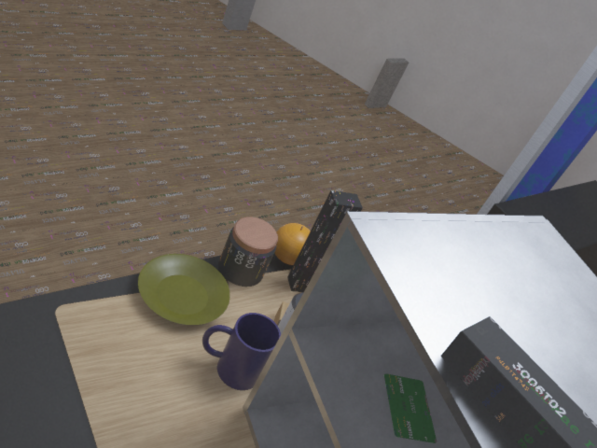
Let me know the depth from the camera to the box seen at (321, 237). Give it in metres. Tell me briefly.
1.047 m or so.
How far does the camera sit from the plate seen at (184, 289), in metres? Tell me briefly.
The camera is 1.037 m from the plate seen at (184, 289).
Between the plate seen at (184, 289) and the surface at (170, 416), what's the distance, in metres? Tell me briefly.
I get 0.234 m.
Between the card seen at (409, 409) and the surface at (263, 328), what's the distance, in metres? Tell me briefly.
Around 0.268 m.
